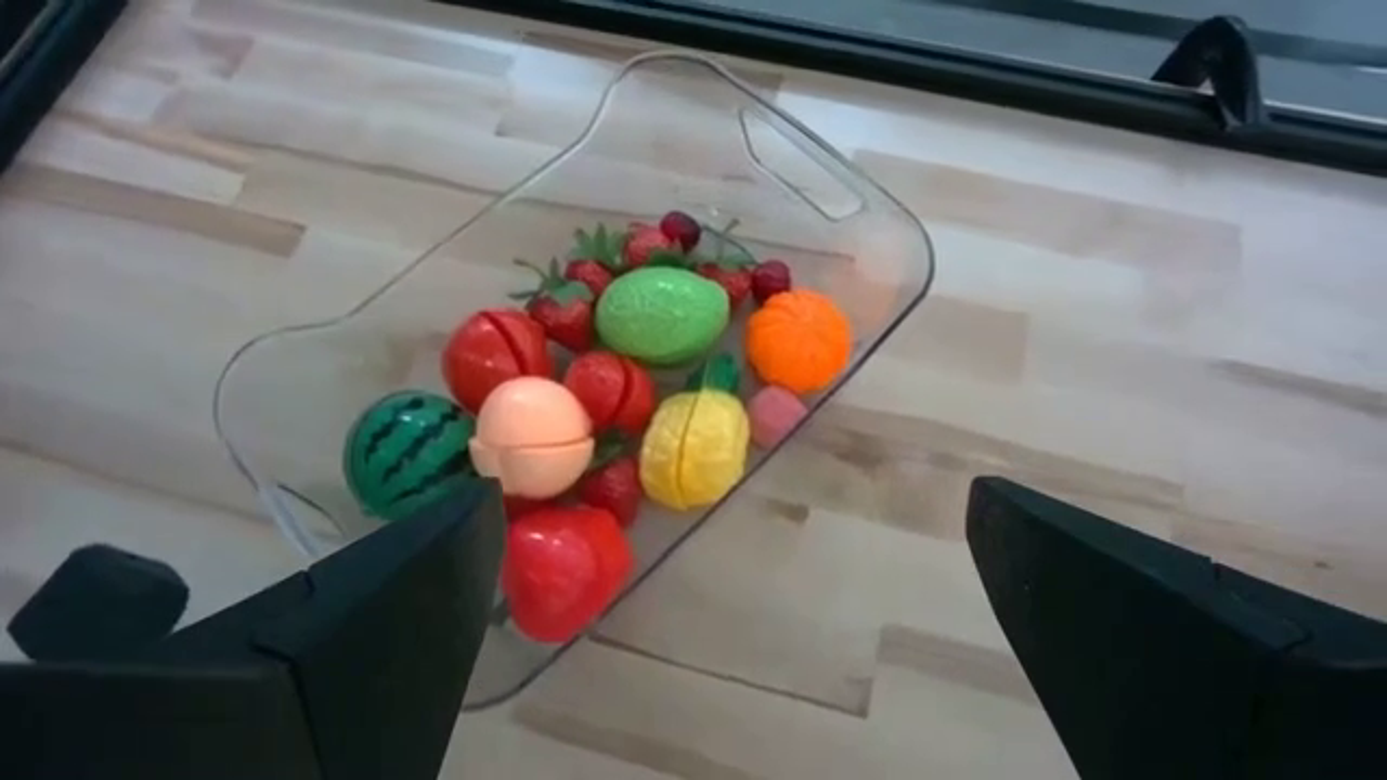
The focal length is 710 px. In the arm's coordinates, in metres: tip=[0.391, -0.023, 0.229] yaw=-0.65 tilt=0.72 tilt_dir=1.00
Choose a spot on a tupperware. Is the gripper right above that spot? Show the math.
Tupperware: at (835, 217)
Going straight down, the gripper lands at: (749, 603)
Gap right in the image ≈ 0.055 m
Gap up in the image ≈ 0.214 m
Image right, in the arm's axes = (cos(yaw), sin(yaw)) = (cos(-0.65), sin(-0.65)) = (0.796, -0.605)
Image up, in the arm's axes = (-sin(yaw), cos(yaw)) = (0.605, 0.796)
Move = gap right × image right + gap up × image up = 0.055 × (0.796, -0.605) + 0.214 × (0.605, 0.796) = (0.173, 0.137) m
New position = tip + move = (0.391, -0.023) + (0.173, 0.137) = (0.564, 0.114) m
Distance to move = √(0.173² + 0.137²) = 0.221 m
Lined up (within 0.02 m)? 0.221 ≥ 0.02, so no
